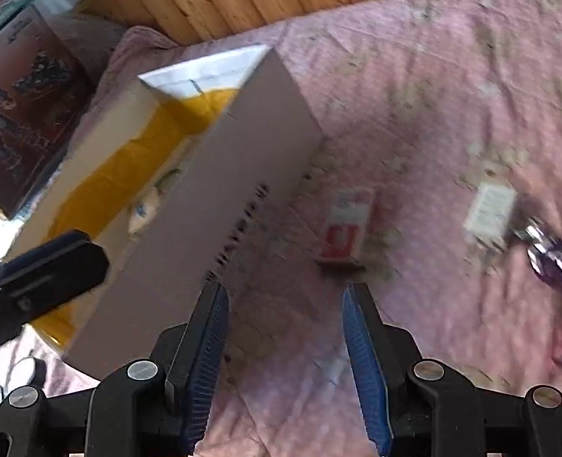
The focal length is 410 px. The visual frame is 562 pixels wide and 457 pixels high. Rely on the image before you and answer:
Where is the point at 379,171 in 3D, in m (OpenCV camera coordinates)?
(0.087, -0.049, 0.349)

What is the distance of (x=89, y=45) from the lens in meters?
0.865

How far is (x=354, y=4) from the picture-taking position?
1.911 ft

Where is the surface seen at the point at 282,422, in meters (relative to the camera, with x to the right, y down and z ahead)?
(0.001, 0.135, 0.259)

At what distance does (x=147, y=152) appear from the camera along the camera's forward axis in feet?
1.615

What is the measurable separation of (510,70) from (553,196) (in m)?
0.164

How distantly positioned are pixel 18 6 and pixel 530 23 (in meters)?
1.065

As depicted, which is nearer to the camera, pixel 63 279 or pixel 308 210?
pixel 63 279

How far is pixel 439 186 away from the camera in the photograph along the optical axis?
0.310 metres

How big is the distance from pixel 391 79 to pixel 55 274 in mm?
397

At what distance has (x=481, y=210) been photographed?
0.845 ft

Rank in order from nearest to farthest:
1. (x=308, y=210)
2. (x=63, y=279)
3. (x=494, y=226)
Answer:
(x=63, y=279), (x=494, y=226), (x=308, y=210)

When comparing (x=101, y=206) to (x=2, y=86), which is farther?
(x=2, y=86)

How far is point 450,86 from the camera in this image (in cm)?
36.8

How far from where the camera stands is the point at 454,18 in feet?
1.402

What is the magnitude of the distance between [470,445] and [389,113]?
371 millimetres

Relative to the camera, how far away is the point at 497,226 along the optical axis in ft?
0.802

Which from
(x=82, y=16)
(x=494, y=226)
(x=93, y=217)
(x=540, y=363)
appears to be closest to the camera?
(x=540, y=363)

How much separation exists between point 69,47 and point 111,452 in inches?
43.53

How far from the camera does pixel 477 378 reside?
0.215 m

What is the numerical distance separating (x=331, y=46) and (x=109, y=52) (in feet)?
2.021

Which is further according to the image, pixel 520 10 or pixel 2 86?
pixel 2 86

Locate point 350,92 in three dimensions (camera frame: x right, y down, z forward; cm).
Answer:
(8.0, -15.4, 44.2)
